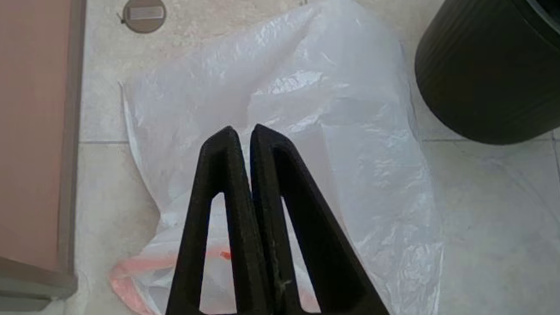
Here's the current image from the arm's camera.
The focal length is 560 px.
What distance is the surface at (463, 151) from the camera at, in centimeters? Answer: 75.7
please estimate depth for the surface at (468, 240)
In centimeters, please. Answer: 72.6
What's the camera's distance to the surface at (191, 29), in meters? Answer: 0.766
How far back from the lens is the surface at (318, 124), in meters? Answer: 0.572
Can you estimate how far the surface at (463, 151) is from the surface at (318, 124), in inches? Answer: 10.6
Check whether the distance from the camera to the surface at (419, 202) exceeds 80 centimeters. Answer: No
